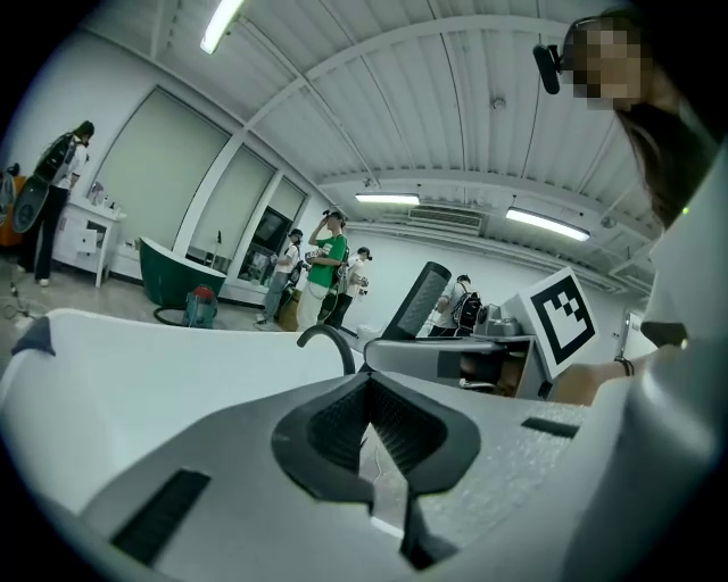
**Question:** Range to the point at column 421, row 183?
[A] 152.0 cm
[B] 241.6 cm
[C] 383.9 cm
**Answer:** B

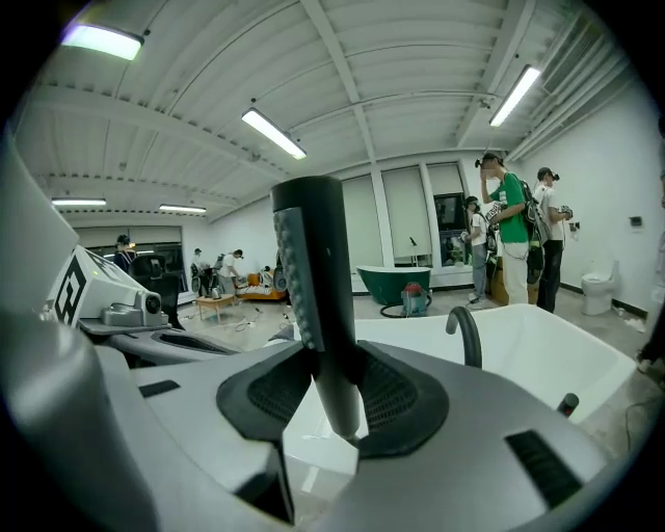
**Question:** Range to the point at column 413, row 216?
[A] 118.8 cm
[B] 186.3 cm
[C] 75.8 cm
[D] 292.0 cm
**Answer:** D

